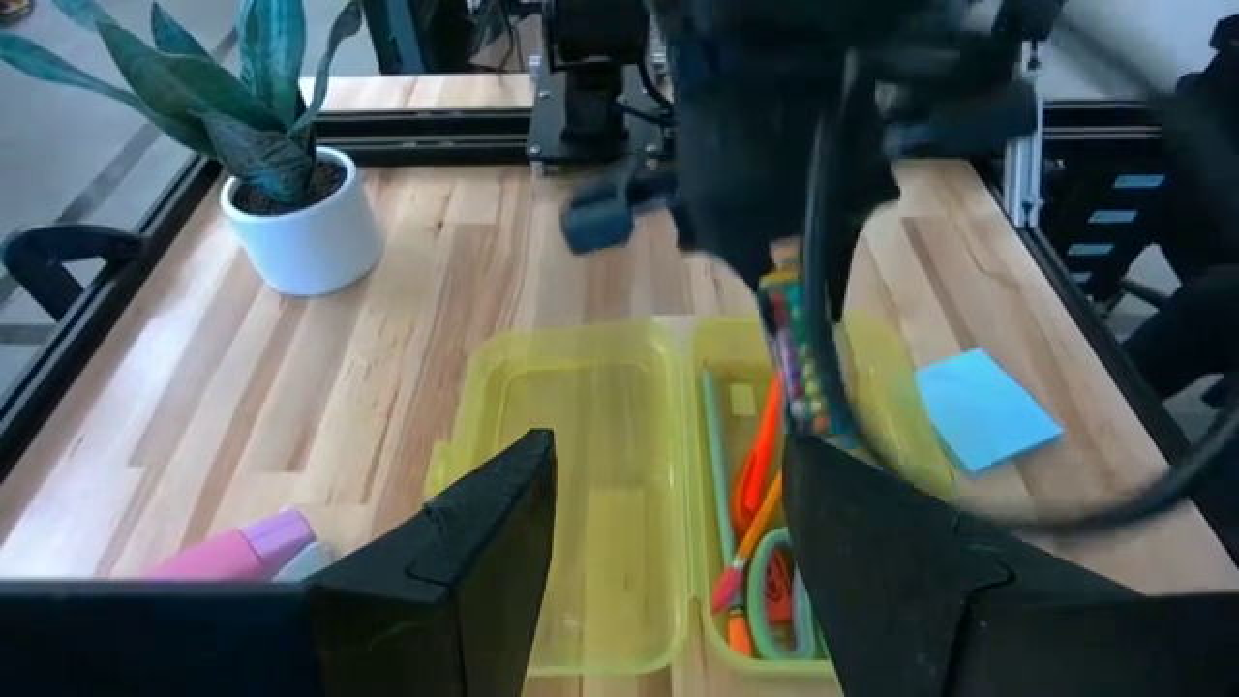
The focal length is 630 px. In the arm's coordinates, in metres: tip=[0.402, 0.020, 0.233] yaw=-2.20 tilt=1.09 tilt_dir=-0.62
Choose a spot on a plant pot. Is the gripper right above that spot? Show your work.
Plant pot: pixel (312, 244)
Where the gripper would land: below the picture
Offset right in the picture ≈ -0.243 m
Offset up in the picture ≈ 0.310 m
Picture right, in the arm's axes = (cos(yaw), sin(yaw)) = (cos(-2.20), sin(-2.20)) = (-0.589, -0.808)
Picture up, in the arm's axes = (-sin(yaw), cos(yaw)) = (0.808, -0.589)
Move = offset right * picture right + offset up * picture up = -0.243 * (-0.589, -0.808) + 0.310 * (0.808, -0.589) = (0.394, 0.014) m
New position = tip + move = (0.402, 0.020) + (0.394, 0.014) = (0.796, 0.034) m
Length of the move = sqrt(0.394^2 + 0.014^2) = 0.394 m
Lined up (within 0.02 m)? 0.394 >= 0.02, so no
